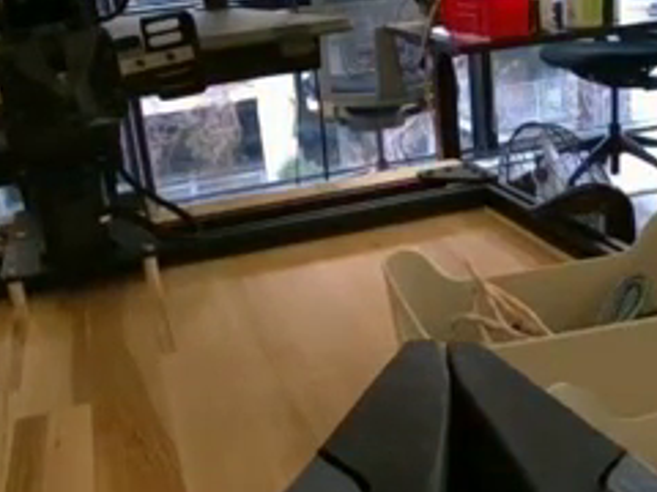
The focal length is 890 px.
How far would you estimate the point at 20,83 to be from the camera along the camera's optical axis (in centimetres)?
54.5

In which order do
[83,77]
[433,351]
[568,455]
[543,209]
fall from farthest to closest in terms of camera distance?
[543,209], [83,77], [433,351], [568,455]

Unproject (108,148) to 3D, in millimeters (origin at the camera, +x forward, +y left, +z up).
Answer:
(718, 175, 78)

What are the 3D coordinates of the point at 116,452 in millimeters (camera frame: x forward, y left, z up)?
(488, 114, -112)

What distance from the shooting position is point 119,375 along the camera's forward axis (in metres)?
0.58

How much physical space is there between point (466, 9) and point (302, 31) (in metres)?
1.36

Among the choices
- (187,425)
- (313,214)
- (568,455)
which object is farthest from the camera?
(313,214)

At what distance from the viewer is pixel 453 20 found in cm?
249.3

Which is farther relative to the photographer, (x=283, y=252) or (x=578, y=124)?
(x=578, y=124)

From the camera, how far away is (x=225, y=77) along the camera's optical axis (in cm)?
115.1

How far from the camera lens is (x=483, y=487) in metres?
0.08

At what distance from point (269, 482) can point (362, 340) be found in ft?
0.53

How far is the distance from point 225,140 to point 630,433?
10.314 feet

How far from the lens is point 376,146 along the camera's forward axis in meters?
3.40

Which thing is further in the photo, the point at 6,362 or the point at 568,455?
the point at 6,362

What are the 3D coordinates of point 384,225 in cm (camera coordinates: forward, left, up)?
(80.7, -5.2, 1.9)

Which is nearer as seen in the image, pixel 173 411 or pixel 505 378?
pixel 505 378

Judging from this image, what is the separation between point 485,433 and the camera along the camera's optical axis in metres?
0.08

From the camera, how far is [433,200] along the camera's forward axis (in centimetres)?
82.0

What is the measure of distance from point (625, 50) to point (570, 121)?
0.54 metres

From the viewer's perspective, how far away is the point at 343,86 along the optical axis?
3251mm

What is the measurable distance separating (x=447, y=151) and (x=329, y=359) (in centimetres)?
239.2
